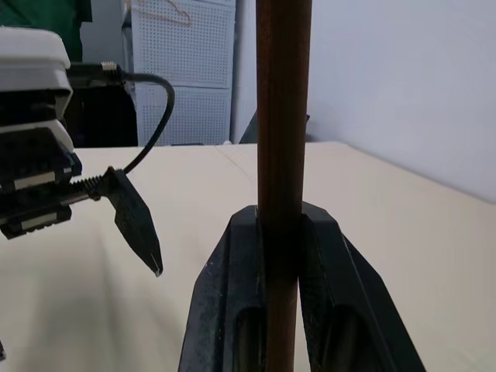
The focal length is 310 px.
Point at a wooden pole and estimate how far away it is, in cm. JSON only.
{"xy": [283, 19], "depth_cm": 6.7}
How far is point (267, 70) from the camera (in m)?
0.070
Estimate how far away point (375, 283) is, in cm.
6.5
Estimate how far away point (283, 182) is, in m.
0.076
